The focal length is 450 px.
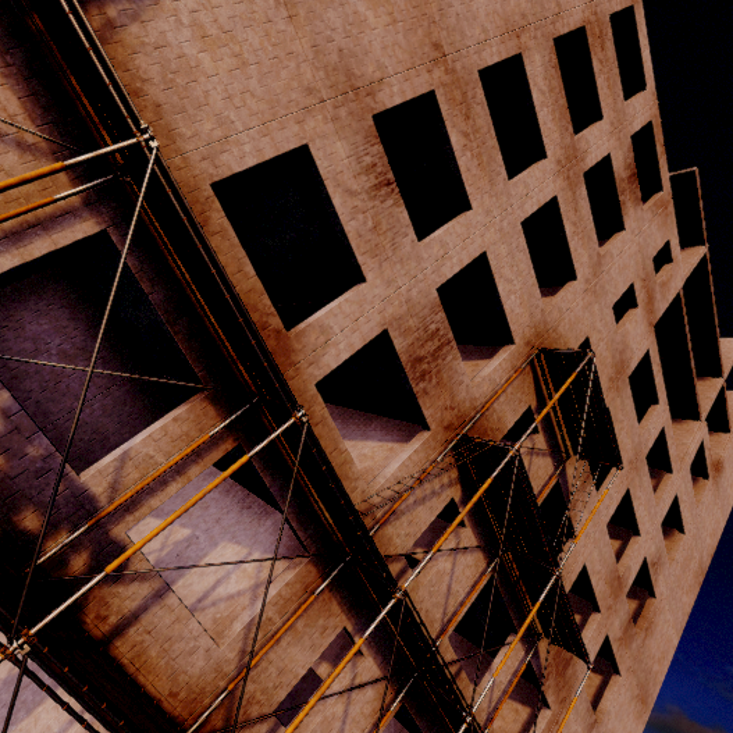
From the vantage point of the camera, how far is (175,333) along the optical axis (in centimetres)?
691

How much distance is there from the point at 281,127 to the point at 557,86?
9.98 m

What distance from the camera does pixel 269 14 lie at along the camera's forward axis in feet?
24.7

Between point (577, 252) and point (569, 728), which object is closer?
point (577, 252)

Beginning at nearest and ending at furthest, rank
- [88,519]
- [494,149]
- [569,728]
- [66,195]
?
[66,195] → [88,519] → [494,149] → [569,728]

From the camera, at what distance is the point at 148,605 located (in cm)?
694

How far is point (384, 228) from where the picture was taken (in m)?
9.55

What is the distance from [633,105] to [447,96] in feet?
34.7

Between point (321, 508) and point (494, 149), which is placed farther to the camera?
point (494, 149)

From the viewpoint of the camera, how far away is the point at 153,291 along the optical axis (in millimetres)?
6646

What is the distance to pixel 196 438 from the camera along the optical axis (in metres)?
7.26

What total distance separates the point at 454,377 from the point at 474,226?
3903 millimetres

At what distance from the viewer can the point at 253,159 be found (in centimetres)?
754

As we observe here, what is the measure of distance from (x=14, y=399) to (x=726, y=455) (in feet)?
110

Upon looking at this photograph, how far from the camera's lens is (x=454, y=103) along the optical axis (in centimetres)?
1067

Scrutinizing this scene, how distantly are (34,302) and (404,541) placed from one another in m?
11.9

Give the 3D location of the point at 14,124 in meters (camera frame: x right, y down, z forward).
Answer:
(-4.45, -3.06, 5.27)

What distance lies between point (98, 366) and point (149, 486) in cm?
812

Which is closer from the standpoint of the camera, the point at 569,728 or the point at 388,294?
the point at 388,294

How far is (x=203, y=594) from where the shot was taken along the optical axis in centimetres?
970

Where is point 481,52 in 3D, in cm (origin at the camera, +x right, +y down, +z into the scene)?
(286, -790, 1120)

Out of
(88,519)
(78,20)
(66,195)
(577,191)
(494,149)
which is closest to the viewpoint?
(78,20)

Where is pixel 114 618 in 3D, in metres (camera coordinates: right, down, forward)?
(-3.85, 3.83, 6.64)
